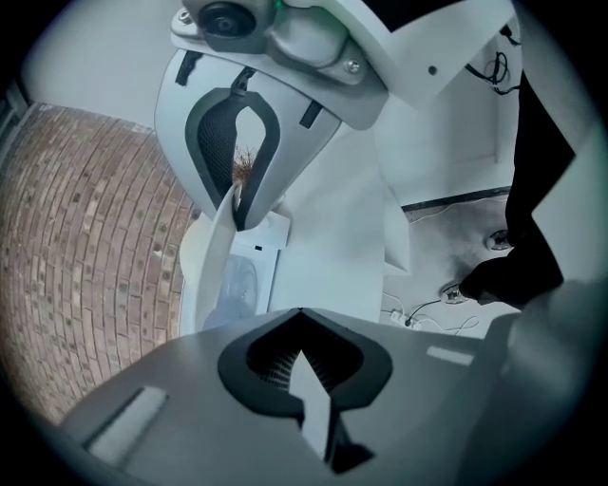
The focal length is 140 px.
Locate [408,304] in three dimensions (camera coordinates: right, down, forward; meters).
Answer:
(0.582, 0.351, 0.671)

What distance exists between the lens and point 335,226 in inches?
12.81

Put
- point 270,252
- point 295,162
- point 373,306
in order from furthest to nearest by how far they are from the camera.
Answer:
point 270,252
point 373,306
point 295,162

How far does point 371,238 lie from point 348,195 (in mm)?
129

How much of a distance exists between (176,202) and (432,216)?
4.285 ft

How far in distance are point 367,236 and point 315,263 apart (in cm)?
13.4

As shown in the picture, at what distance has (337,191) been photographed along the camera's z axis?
35.1cm

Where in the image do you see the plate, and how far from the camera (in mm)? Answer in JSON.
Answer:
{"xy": [216, 262], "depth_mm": 100}

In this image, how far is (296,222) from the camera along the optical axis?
17.03 inches

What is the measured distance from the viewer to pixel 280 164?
90 mm

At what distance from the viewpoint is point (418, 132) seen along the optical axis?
338 millimetres

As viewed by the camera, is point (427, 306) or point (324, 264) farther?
point (427, 306)

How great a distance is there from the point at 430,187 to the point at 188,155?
85.2 centimetres

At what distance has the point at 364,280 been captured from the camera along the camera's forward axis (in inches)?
9.50

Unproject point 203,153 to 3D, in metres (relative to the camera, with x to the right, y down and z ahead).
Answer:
(-0.068, -0.060, 0.076)

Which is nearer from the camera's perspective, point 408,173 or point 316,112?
point 316,112

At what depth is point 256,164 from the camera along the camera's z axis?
0.094 metres

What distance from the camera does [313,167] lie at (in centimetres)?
45.5
